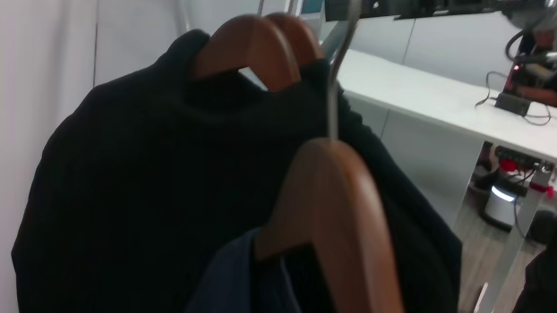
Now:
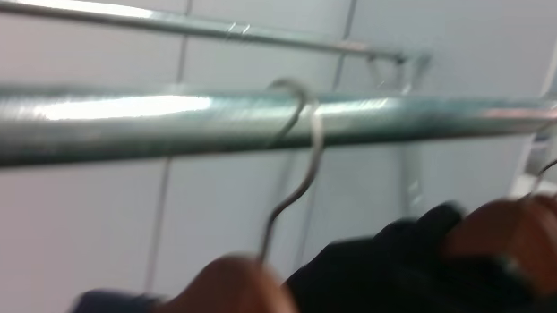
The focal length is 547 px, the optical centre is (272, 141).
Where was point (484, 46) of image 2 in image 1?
out of view
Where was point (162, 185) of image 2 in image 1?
out of view
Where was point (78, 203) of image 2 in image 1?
out of view
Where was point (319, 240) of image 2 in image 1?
hidden
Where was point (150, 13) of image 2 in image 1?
out of view
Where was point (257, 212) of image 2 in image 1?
[30, 84]
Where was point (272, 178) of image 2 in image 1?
[42, 46]
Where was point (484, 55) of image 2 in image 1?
out of view
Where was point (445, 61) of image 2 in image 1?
out of view
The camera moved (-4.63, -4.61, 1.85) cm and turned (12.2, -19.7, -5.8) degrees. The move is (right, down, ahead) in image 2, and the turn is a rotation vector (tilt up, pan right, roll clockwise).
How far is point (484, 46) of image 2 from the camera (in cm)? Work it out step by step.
Same point in image 1: out of view, so can't triangulate
Depth ≈ 95.6 cm
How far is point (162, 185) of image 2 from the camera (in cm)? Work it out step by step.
Same point in image 1: out of view, so can't triangulate
Depth ≈ 95.3 cm
